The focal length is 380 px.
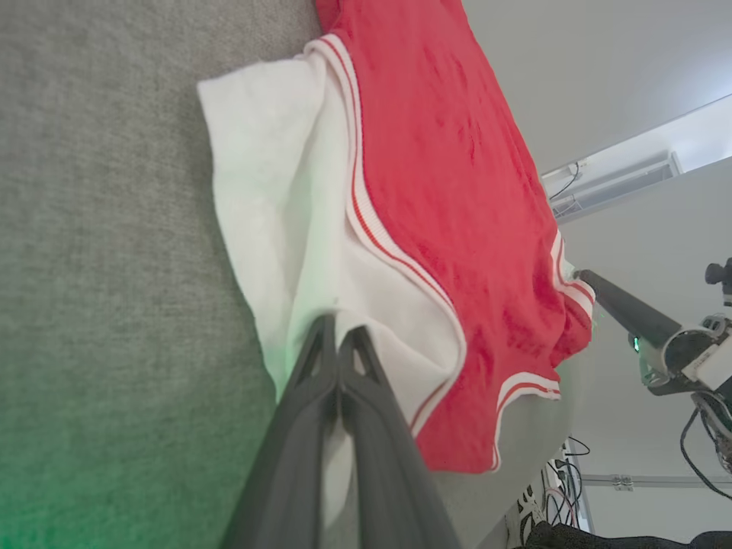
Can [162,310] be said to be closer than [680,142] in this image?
Yes

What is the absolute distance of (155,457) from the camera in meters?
0.083

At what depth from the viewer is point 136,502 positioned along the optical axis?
7.9 cm

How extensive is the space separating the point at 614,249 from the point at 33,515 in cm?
126.9

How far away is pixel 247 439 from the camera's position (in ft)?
0.335

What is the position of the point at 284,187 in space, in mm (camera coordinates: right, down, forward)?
(-25, -27, 114)

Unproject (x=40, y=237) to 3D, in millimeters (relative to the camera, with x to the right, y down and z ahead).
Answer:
(-66, -7, 71)

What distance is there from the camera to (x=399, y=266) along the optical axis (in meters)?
0.147

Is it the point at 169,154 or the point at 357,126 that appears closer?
the point at 169,154

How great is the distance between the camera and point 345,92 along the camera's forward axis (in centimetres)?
13.8

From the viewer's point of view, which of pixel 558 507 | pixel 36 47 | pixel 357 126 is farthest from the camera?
pixel 558 507

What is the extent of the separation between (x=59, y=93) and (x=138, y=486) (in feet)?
0.294

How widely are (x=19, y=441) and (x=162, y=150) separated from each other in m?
0.071

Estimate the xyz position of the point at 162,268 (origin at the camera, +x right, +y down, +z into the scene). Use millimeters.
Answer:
(-50, -1, 89)

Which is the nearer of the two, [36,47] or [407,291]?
[36,47]

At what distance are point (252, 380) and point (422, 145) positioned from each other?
140 mm

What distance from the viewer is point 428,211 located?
0.181 m

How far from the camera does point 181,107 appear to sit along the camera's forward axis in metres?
0.099

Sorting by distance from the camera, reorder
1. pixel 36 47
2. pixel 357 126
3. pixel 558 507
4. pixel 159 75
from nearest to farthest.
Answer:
pixel 36 47 → pixel 159 75 → pixel 357 126 → pixel 558 507

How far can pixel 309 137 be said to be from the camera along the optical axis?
123 millimetres

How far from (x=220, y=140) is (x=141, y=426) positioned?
2.82 inches

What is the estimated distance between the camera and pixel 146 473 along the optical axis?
0.082 metres
